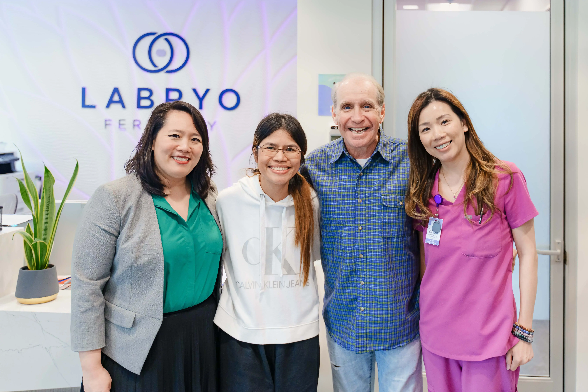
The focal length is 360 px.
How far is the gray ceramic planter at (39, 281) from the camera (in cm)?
212.3
